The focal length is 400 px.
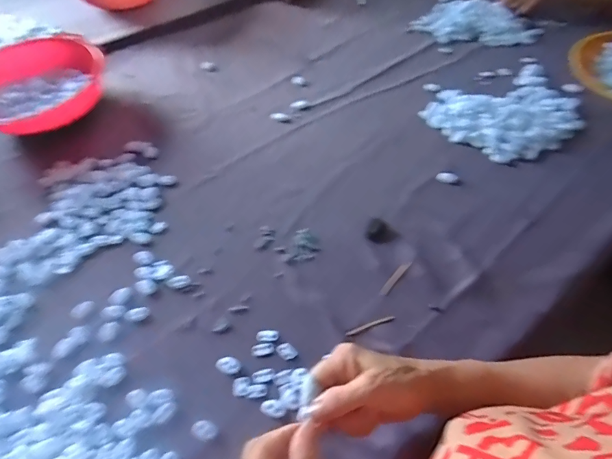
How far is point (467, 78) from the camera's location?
29.67 inches

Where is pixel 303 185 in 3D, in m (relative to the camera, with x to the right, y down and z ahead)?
(-0.004, -0.069, 0.627)

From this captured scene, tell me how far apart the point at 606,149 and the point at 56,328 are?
915 millimetres

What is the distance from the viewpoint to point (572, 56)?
731mm

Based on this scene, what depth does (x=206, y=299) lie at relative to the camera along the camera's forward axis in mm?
498

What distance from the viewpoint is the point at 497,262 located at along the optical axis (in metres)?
0.528

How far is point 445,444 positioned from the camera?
0.298m

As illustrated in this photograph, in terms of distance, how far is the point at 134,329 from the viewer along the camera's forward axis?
1.559 ft

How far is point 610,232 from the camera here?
86.2 centimetres

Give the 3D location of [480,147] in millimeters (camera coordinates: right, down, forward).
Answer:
(279, -131, 635)

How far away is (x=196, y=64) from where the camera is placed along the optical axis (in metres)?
0.781

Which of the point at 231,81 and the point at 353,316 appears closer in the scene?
the point at 353,316

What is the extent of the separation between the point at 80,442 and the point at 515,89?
0.822m

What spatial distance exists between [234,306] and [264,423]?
0.454 feet

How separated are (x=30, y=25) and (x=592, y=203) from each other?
4.080 feet

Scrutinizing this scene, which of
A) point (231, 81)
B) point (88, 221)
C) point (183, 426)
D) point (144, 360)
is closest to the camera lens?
point (183, 426)

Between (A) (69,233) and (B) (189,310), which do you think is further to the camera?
(A) (69,233)

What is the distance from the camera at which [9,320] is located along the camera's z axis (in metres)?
0.482

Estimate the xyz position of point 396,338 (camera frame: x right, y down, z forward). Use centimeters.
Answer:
(10.6, 12.8, 46.9)

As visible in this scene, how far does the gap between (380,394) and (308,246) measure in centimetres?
24.3

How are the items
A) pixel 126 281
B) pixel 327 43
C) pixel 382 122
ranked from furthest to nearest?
1. pixel 327 43
2. pixel 382 122
3. pixel 126 281

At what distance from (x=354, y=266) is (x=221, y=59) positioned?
0.520 metres
